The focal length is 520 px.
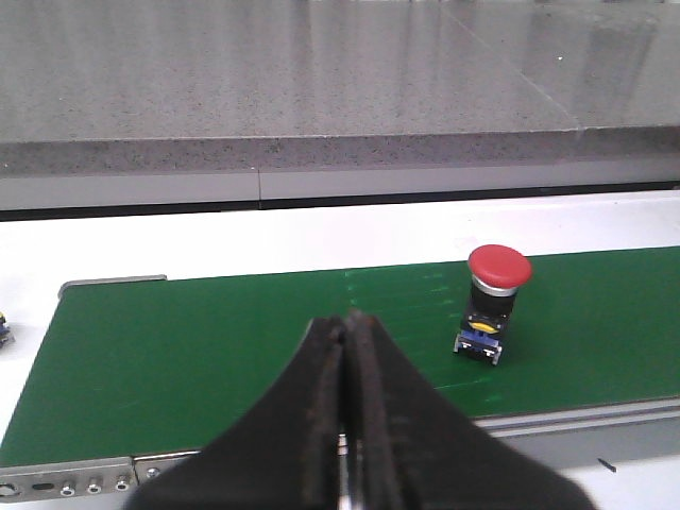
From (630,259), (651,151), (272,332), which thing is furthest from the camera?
(651,151)

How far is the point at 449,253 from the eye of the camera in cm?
55.9

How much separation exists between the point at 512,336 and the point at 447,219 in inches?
10.04

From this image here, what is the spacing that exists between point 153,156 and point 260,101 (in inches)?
5.89

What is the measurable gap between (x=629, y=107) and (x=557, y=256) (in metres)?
0.323

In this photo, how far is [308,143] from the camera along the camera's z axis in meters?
0.569

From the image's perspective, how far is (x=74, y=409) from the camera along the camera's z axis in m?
0.316

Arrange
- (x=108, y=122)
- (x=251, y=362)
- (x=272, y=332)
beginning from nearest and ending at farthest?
1. (x=251, y=362)
2. (x=272, y=332)
3. (x=108, y=122)

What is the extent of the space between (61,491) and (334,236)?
0.351 meters

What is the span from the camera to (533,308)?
0.396 m

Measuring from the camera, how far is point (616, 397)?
0.333 m

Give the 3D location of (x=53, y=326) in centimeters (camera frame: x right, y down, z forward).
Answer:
(-20.2, 6.7, 36.9)

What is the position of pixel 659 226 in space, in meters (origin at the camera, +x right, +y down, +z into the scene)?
(0.369, -0.005, 0.609)

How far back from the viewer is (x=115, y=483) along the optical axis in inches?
11.47

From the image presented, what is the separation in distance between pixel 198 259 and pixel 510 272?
13.19 inches

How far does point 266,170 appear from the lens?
58.9 cm

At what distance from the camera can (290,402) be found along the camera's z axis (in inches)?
2.98

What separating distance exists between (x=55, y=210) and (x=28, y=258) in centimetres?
8.0

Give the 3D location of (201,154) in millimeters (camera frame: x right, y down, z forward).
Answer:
(-150, -83, 561)

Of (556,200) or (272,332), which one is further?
(556,200)

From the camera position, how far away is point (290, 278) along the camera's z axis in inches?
16.43

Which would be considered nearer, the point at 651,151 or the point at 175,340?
the point at 175,340
